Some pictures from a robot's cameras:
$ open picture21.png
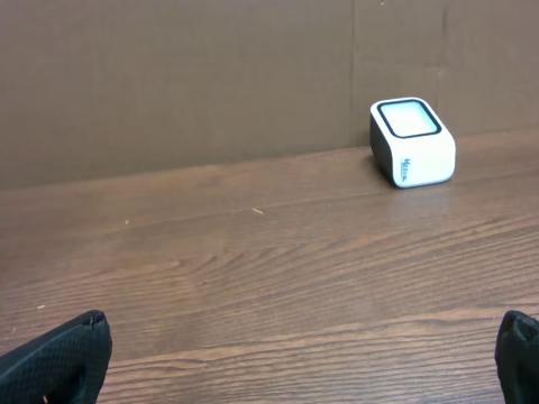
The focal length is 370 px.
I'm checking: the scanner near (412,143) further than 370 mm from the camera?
Yes
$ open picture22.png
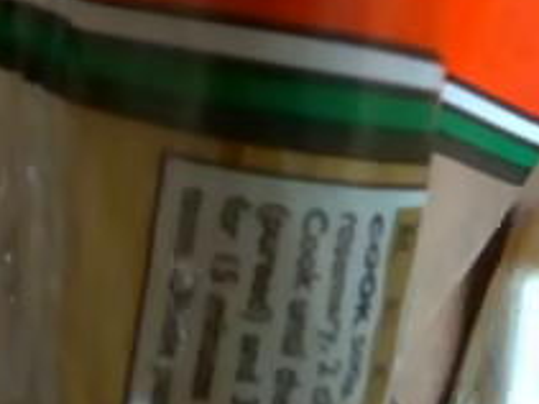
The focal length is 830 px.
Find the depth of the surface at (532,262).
317 mm
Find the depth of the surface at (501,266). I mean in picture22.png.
329 mm
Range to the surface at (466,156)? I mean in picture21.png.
548 mm
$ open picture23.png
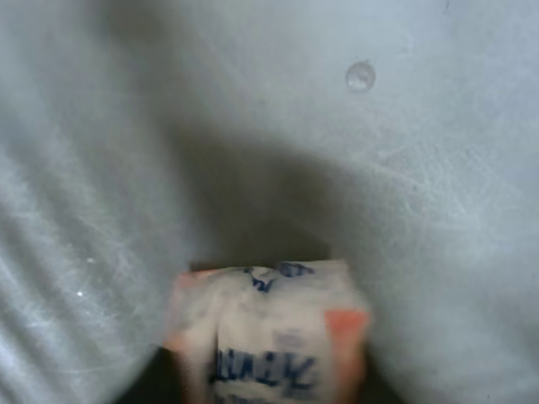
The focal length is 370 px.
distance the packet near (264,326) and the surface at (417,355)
60 mm
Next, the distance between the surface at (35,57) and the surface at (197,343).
83 mm
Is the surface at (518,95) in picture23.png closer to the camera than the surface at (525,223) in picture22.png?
Yes
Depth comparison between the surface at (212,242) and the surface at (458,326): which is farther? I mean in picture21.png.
The surface at (212,242)
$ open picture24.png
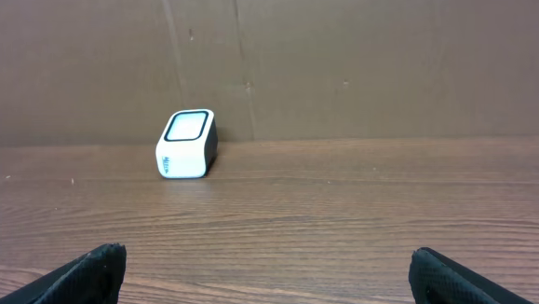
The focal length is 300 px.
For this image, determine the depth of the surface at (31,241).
422 mm
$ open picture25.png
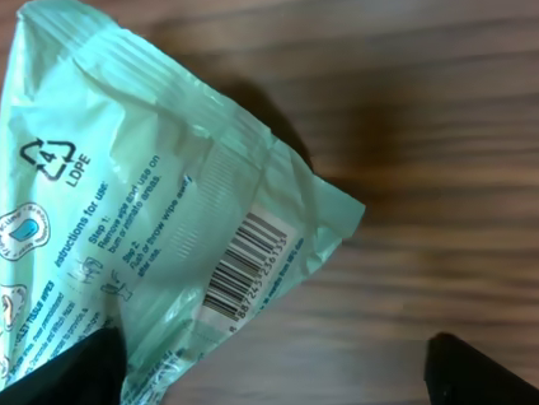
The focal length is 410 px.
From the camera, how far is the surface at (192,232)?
88 mm
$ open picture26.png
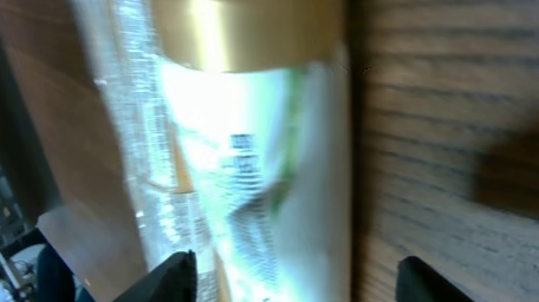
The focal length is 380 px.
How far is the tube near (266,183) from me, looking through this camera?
100 mm
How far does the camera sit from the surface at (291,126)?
92 mm
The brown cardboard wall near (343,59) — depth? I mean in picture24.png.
560 mm
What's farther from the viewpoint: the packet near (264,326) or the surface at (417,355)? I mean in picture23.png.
The surface at (417,355)
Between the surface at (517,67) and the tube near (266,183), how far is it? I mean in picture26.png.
65 mm
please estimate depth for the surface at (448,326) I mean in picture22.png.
350 mm
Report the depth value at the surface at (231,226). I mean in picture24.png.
409 mm
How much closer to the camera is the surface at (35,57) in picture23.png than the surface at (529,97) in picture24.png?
435 mm
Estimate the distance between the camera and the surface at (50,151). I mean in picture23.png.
97 mm
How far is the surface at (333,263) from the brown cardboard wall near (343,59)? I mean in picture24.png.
378 mm
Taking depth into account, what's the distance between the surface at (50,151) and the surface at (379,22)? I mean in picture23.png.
92 mm
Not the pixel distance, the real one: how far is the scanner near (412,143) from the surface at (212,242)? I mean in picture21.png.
285 mm
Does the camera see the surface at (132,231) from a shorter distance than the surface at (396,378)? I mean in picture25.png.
Yes
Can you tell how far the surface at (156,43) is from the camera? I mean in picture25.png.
107 mm
